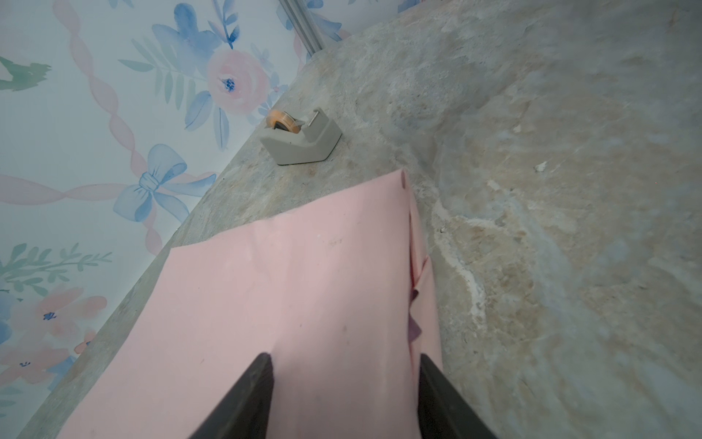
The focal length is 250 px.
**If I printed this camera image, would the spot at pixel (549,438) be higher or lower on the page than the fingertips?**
lower

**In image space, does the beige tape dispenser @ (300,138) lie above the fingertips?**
yes

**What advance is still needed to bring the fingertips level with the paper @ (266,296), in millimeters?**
~35 millimeters

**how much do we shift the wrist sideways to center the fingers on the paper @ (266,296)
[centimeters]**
left 3.9 centimeters

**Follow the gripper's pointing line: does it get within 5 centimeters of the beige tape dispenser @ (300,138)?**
no

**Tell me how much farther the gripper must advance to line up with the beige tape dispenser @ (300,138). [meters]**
~0.274 meters

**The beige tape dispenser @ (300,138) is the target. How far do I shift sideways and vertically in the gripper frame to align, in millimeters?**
left 55 millimeters, up 38 millimeters

